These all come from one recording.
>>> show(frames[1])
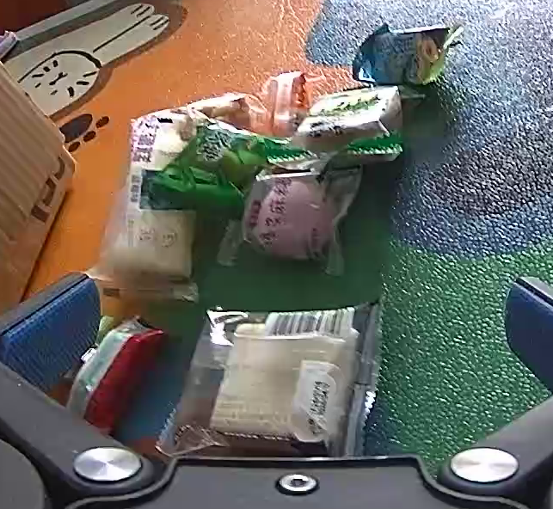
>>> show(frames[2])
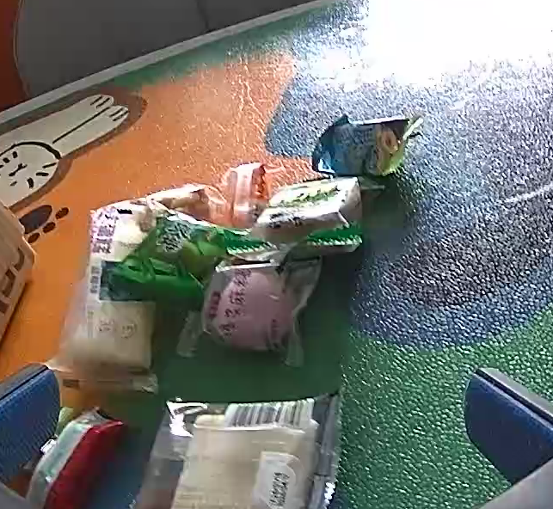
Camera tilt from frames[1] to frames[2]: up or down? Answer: Up
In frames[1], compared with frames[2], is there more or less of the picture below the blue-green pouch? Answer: More
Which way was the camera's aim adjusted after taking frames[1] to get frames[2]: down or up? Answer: Up
